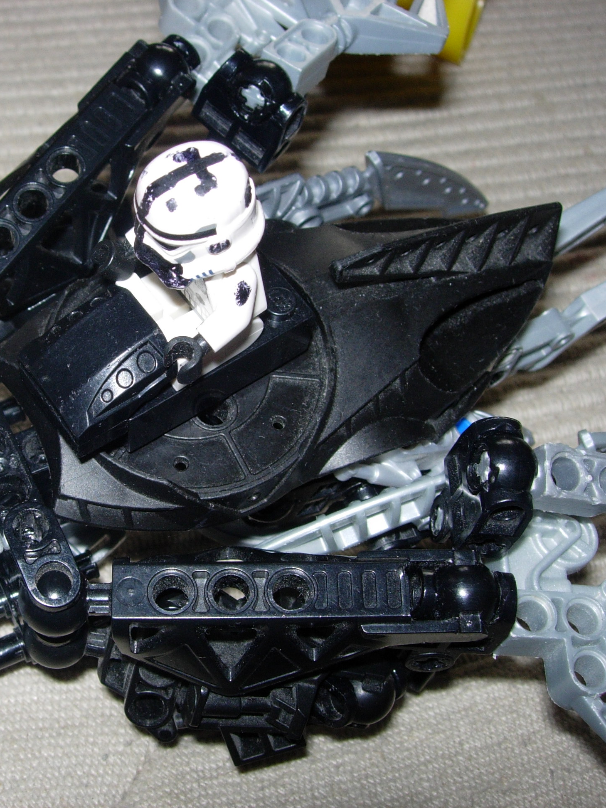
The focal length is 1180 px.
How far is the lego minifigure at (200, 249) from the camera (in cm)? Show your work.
Endpoints: (181, 143), (181, 388)
Real size ≈ 3.2 cm
Size in the image = 388 - 143 = 245 px
Distance = focal length · real size / size in the image = 1180 · 3.2 / 245 = 15.4 cm
